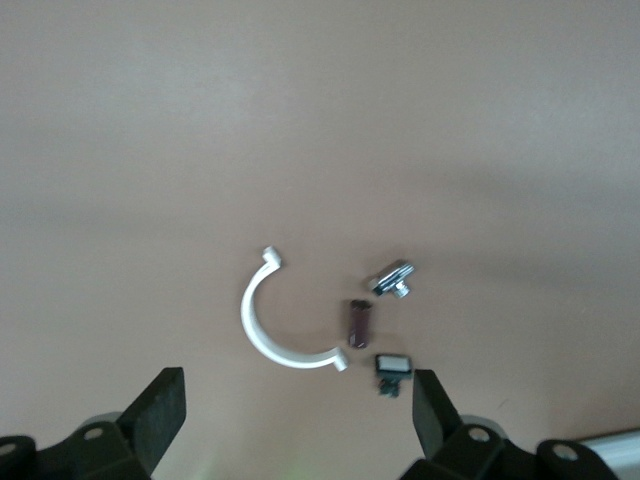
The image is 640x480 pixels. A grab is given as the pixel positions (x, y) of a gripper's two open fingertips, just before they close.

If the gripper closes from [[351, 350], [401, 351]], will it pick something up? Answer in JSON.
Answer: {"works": false, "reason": "slips"}

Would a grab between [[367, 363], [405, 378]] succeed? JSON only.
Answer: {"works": true}

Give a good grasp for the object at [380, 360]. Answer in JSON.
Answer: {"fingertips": [[363, 357], [410, 392]]}

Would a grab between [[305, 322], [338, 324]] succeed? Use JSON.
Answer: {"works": false, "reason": "misses"}

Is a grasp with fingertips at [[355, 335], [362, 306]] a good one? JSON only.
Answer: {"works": false, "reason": "too_narrow"}

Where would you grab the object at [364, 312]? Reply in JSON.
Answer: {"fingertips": [[342, 320], [375, 322]]}

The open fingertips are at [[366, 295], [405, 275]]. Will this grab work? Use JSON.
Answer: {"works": false, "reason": "finger_hits_object"}

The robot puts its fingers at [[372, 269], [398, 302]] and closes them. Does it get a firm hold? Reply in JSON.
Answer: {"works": true}

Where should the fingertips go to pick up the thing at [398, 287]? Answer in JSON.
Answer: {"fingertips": [[382, 263], [405, 299]]}

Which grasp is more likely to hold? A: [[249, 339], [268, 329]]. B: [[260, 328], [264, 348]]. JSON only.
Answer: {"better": "A", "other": "finger_hits_object"}

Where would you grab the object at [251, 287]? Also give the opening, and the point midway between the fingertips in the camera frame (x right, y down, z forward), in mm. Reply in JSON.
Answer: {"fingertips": [[250, 350], [282, 333]], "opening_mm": 55, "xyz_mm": [-82, 140, 555]}

